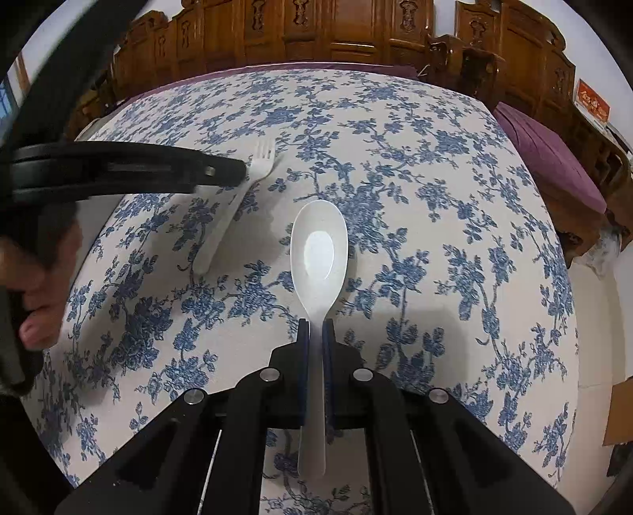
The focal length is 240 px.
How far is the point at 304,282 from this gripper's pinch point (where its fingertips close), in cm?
3.2

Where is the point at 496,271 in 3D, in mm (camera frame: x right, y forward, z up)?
(149, 159, -3)

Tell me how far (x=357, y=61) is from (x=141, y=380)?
4.064ft

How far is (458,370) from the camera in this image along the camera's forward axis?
0.127m

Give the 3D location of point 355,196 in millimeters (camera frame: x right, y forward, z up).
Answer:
(35, 202, 61)

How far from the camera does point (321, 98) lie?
0.318 metres

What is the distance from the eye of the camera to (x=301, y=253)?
153 millimetres

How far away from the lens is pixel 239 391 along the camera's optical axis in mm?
70

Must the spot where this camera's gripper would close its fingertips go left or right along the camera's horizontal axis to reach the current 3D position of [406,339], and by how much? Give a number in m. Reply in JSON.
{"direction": "right", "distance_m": 0.056}

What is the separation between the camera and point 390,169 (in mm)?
218

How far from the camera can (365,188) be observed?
20.7 centimetres

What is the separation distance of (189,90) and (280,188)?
0.537m

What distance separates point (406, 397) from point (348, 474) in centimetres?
8.1

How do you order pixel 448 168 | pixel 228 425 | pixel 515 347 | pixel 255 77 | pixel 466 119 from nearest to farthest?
1. pixel 228 425
2. pixel 515 347
3. pixel 448 168
4. pixel 466 119
5. pixel 255 77

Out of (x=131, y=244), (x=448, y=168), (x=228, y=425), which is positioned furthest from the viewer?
(x=448, y=168)

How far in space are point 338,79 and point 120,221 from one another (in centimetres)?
44.4

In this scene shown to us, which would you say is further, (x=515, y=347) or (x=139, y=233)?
(x=139, y=233)

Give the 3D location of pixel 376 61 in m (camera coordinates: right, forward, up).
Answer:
(0.270, 0.765, 0.912)

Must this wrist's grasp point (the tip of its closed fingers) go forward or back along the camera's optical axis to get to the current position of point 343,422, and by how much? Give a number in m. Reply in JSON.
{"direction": "back", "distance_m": 0.062}

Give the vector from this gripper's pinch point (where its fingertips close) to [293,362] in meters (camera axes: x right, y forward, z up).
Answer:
(-0.010, -0.036, -0.002)

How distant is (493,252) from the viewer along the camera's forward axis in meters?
0.168

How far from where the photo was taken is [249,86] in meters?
0.384

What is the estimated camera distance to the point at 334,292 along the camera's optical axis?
0.455 ft

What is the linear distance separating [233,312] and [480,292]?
17.9 centimetres

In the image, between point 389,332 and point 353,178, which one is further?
point 353,178

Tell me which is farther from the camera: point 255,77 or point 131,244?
point 255,77

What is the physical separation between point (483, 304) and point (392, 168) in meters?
0.151
